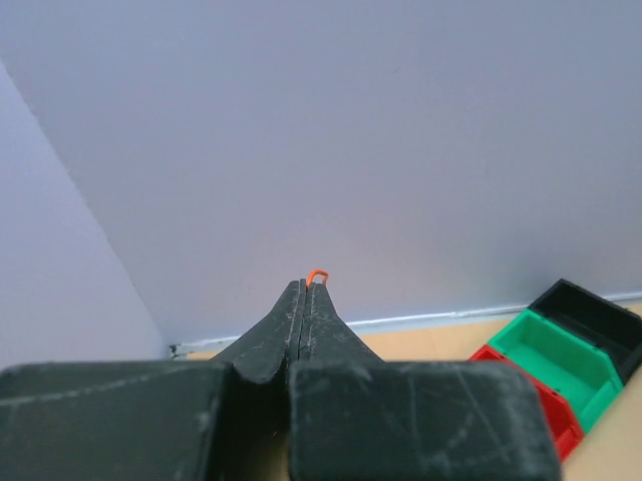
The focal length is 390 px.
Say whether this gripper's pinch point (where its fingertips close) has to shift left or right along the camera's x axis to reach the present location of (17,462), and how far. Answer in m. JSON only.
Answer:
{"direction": "left", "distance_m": 0.018}

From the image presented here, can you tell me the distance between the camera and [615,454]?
579 millimetres

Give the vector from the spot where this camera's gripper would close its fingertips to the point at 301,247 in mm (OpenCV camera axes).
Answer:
(-35, -15, 561)

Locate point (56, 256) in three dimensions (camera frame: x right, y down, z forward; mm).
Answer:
(-381, 14, 554)

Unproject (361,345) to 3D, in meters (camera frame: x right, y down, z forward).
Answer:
(0.008, 0.022, 0.087)

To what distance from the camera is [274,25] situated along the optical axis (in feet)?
1.618

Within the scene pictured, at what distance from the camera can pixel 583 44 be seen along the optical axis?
1.708 feet

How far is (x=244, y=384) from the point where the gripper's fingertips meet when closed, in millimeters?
107

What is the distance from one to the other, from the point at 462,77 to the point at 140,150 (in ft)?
1.569

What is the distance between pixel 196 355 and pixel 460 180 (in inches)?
24.67

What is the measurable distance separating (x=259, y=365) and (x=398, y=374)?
0.045m

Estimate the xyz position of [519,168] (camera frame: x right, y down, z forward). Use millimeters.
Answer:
(316, -125, 631)

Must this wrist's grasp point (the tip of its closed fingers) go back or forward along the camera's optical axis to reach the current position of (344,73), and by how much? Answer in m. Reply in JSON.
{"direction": "forward", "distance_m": 0.382}

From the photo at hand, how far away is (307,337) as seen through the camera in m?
0.092

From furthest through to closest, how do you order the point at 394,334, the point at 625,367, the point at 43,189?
the point at 394,334
the point at 625,367
the point at 43,189

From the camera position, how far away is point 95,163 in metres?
0.595

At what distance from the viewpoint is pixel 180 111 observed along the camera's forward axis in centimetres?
55.4

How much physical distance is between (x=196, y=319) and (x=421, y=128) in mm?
575

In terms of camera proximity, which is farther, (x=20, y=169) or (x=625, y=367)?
(x=625, y=367)

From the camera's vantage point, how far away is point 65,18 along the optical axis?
0.480 m

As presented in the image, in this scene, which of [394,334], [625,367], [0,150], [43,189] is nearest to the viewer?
[0,150]

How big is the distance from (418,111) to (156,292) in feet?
1.901

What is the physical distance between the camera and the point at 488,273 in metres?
0.771

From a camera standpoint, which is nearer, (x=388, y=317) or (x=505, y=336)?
(x=505, y=336)

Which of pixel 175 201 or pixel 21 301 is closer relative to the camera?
pixel 21 301

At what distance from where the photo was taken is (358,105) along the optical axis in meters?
0.559

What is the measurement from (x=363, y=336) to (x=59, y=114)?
64.2 centimetres
